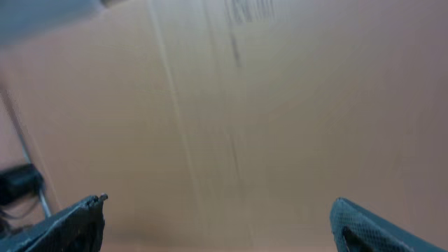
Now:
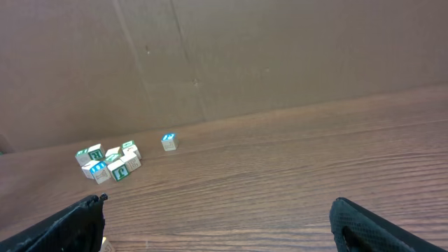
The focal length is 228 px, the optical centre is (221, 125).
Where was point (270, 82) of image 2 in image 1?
[319, 217]
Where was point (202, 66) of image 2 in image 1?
[253, 194]
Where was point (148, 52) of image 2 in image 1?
[203, 176]
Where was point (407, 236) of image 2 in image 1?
on the gripper
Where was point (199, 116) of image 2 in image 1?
[246, 237]
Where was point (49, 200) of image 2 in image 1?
out of view
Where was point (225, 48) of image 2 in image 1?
[276, 182]
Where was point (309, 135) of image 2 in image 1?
out of view
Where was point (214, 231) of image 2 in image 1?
out of view
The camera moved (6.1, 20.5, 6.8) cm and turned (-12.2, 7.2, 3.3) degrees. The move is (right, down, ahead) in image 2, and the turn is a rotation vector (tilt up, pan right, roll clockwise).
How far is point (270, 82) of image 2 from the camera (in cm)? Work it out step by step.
In image 1: (319, 217)
Lens distortion: small
With the camera's turn undone = (319, 217) rotated by (12.2, -7.2, -3.3) degrees = (285, 157)
Shift in y = 157 - 82 = 75 px
Pixels from centre = 157 - 125 = 32 px
Depth = (focal length * move down - pixels from centre * move ahead) / shift = (228 * 20.5 - 32 * 6.8) / 75 = (4674 - 217.6) / 75 = 4456.4 / 75 = 59.4 cm
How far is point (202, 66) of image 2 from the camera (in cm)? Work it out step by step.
In image 1: (253, 194)
Lens distortion: small
With the camera's turn undone = (253, 194) rotated by (12.2, -7.2, -3.3) degrees = (226, 142)
Shift in y = 142 - 66 = 76 px
Pixels from centre = 142 - 125 = 17 px
Depth = (focal length * move down - pixels from centre * move ahead) / shift = (228 * 20.5 - 17 * 6.8) / 76 = (4674 - 115.6) / 76 = 4558.4 / 76 = 60.0 cm
